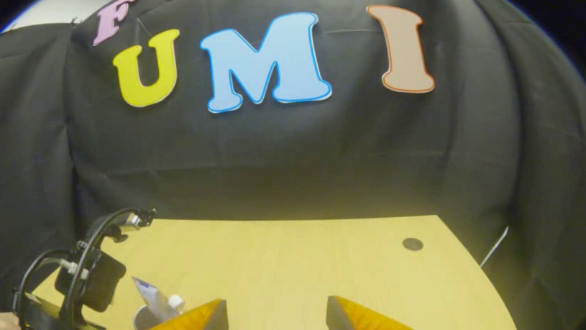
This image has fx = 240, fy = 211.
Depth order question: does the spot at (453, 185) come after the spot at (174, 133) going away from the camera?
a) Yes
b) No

b)

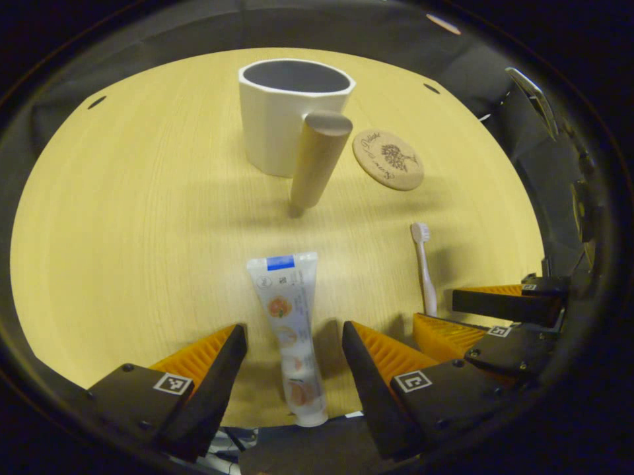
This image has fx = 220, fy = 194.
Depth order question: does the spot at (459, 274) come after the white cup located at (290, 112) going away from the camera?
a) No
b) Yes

b)

